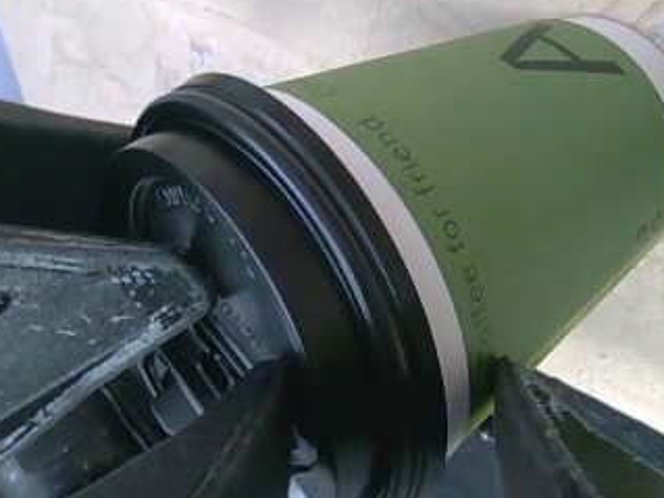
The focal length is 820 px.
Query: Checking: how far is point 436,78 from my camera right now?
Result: Around 15.4 cm.
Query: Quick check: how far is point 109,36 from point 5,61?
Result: Best guess: 20.7 cm.
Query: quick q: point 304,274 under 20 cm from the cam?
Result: yes
